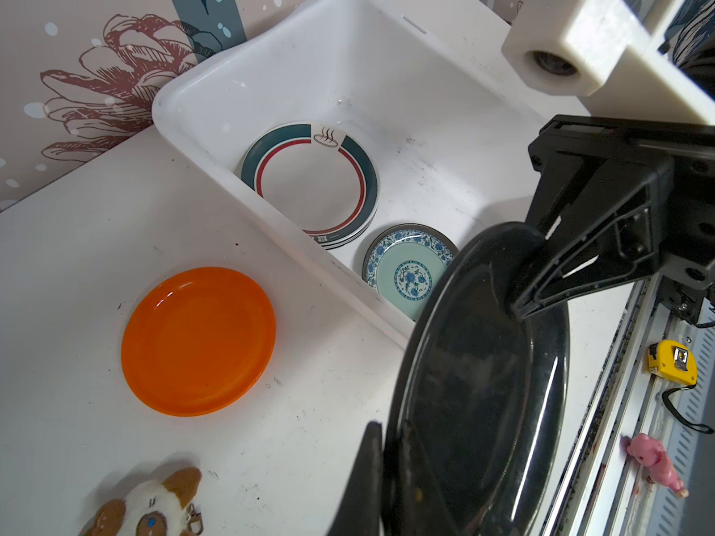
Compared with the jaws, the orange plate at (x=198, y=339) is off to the left.
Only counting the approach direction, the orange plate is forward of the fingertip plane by 211 mm.
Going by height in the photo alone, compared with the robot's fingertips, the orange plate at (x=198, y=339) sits higher.
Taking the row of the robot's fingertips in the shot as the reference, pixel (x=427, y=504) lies below it.
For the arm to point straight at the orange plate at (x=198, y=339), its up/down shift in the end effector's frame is 140 mm down.
